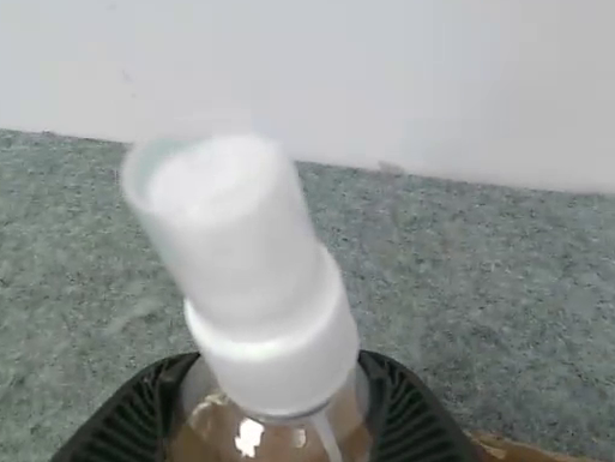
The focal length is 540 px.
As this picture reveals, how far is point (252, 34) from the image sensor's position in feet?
0.82

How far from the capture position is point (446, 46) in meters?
0.25

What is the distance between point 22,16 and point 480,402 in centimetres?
26.9

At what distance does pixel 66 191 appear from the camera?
278mm

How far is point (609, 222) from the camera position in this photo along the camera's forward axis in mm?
294

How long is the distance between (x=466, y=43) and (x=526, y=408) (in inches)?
6.35

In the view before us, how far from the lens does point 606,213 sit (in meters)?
0.30

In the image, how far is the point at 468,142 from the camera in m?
0.28

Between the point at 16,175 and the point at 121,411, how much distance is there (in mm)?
227

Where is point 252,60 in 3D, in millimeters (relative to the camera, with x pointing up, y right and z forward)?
(80, -26, 259)

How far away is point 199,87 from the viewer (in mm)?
268

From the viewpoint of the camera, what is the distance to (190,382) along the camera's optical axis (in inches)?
4.51

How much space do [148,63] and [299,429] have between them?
0.686 ft

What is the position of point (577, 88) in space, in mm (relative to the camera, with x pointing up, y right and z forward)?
(66, 125, 256)

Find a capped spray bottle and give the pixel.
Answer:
(266, 363)
